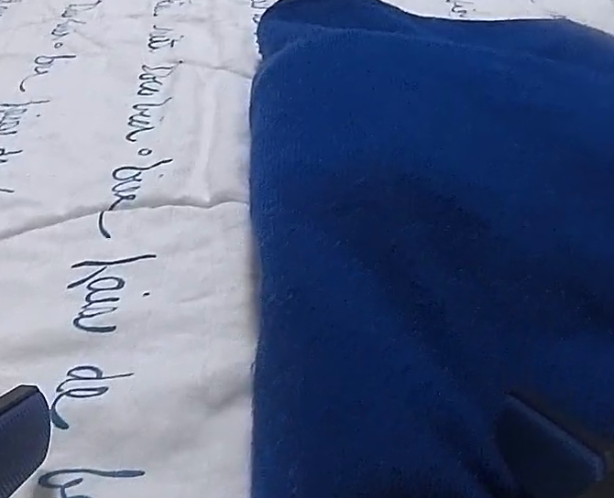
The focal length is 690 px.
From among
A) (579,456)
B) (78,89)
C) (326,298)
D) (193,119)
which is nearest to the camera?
(579,456)

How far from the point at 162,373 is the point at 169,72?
0.672 ft

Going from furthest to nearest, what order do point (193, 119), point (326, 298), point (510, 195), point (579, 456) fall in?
1. point (193, 119)
2. point (510, 195)
3. point (326, 298)
4. point (579, 456)

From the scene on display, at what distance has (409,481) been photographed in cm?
12.9

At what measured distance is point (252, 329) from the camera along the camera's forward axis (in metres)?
0.192

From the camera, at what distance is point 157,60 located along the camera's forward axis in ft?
1.149

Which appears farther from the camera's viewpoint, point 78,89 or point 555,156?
point 78,89

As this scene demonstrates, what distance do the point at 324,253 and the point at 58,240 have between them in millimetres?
108

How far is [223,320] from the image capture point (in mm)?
194

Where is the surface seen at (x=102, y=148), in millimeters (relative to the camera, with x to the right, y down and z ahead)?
(-86, -42, 277)

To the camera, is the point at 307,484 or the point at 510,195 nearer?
the point at 307,484

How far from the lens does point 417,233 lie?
17.4 cm

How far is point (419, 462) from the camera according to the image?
13.2 centimetres

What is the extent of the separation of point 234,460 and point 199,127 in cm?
16.8

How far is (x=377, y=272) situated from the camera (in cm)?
16.4

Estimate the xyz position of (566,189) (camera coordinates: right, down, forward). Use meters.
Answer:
(0.078, -0.017, 0.193)

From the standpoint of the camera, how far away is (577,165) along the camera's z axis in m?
0.201

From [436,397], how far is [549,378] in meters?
0.031

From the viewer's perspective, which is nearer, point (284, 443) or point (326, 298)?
point (284, 443)

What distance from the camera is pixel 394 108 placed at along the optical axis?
215 millimetres

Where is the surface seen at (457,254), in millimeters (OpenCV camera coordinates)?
(38, 2, 171)

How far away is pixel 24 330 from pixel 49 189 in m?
0.080
